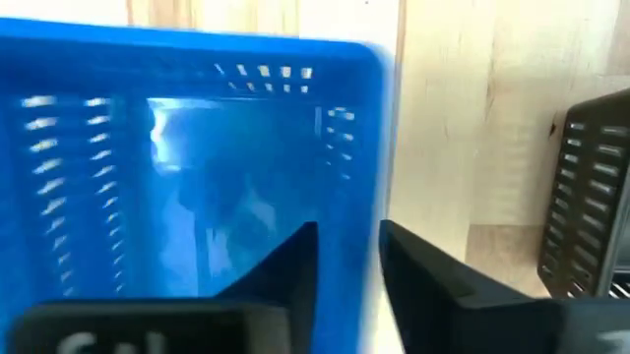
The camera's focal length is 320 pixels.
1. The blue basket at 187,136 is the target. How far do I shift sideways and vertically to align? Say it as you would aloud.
Left seven centimetres, up two centimetres.
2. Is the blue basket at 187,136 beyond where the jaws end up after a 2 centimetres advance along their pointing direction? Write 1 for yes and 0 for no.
1
